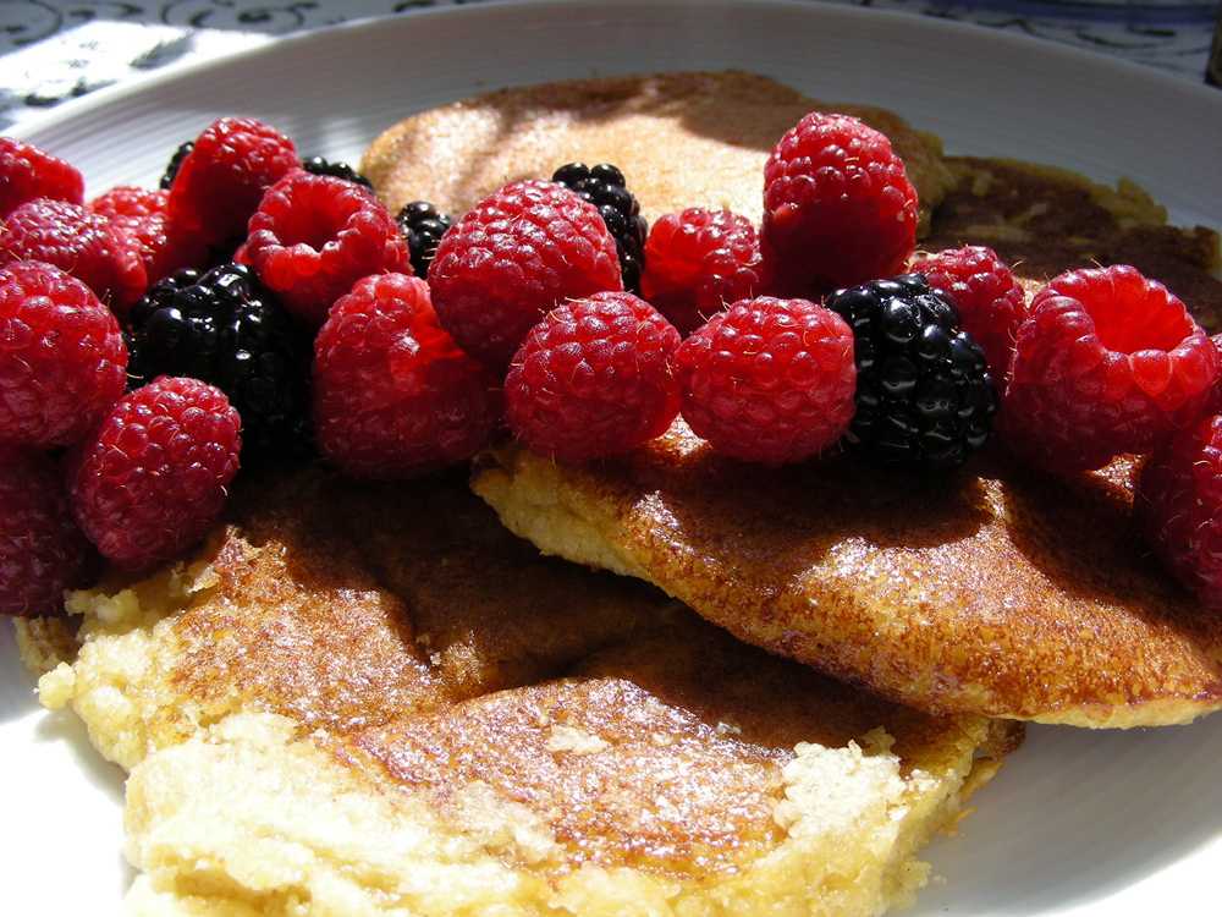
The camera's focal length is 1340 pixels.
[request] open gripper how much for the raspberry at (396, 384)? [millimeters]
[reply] 19 mm or so.
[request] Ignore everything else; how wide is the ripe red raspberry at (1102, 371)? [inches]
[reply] My estimate is 0.8 in.
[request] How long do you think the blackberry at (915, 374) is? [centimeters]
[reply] Roughly 2.0 cm.
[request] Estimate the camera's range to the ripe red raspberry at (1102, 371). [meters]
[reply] It's about 0.137 m away.
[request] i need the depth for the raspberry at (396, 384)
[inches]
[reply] Depth: 6.0 in.
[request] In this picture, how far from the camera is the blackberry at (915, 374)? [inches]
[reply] 5.4 in.
